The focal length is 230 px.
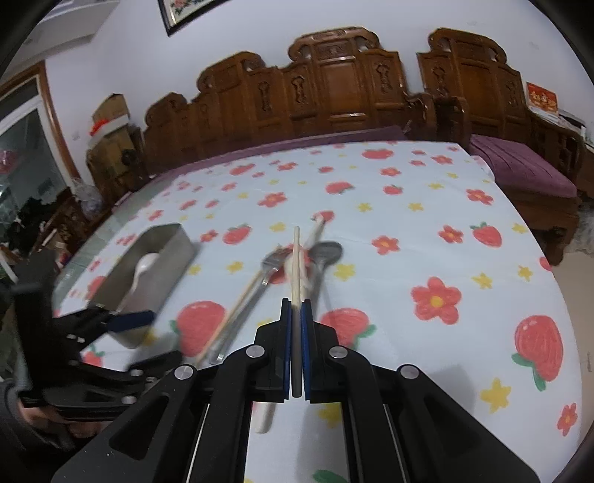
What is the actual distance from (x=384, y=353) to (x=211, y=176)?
689mm

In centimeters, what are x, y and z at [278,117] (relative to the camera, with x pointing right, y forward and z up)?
(-10.2, 119.4, 78.9)

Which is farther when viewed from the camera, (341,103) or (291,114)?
(291,114)

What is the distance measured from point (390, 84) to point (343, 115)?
33.4cm

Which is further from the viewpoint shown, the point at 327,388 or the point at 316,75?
the point at 316,75

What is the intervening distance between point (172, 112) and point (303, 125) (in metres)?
1.106

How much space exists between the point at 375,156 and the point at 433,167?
0.141 m

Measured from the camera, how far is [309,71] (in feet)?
3.269

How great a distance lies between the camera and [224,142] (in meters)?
1.384

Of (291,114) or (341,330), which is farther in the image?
(291,114)

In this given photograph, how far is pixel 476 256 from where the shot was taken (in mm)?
212

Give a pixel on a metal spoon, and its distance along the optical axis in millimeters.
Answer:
(325, 256), 270 millimeters

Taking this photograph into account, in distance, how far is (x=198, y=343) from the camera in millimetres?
223

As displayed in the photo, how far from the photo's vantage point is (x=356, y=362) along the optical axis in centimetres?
7.2

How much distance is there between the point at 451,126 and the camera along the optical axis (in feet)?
2.021

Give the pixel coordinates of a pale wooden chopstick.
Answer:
[296, 268]

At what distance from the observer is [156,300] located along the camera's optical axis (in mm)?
271

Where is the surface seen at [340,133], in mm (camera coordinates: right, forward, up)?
(242, 1097, 626)

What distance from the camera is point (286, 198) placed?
0.420 m
